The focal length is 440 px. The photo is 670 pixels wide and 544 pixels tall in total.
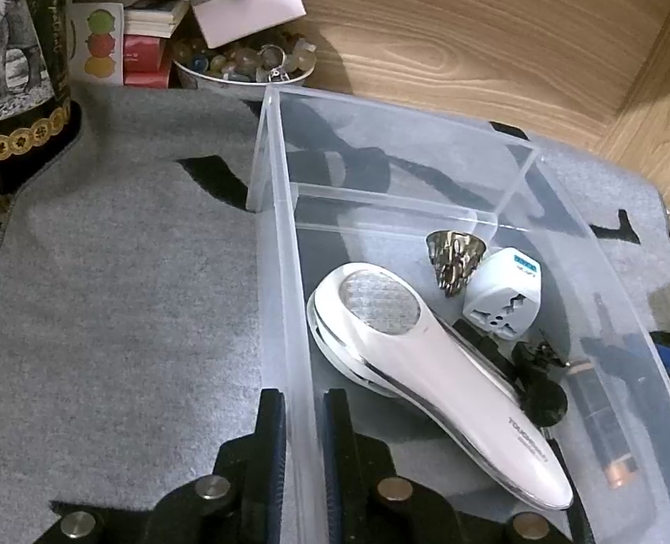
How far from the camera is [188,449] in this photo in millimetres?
152

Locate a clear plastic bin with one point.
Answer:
(286,275)

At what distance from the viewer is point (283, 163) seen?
15.7cm

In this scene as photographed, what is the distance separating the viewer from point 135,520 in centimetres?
6.5

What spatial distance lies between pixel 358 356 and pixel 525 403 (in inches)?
3.12

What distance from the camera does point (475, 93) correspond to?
0.43m

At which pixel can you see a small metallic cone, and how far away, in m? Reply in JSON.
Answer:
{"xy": [454, 260], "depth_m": 0.227}

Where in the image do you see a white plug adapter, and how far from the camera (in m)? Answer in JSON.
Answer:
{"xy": [504, 296], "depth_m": 0.208}

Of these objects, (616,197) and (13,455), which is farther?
(616,197)

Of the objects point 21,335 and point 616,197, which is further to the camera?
point 616,197

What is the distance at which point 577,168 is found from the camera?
40.1 cm

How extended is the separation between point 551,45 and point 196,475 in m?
0.50

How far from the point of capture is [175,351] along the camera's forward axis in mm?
177

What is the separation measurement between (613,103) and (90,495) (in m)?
0.63

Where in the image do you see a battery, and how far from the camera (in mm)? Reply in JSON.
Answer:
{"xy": [604, 432], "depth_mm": 197}

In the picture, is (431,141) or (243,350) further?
(431,141)

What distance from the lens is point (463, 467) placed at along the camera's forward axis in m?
0.17

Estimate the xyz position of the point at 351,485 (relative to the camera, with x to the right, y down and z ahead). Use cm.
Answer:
(0.4, 4.1, 7.8)

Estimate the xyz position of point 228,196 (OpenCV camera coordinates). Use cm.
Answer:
(-6.1, -4.4, 24.4)

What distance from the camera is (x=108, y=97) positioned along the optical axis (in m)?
0.23

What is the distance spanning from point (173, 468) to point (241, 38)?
0.918 feet
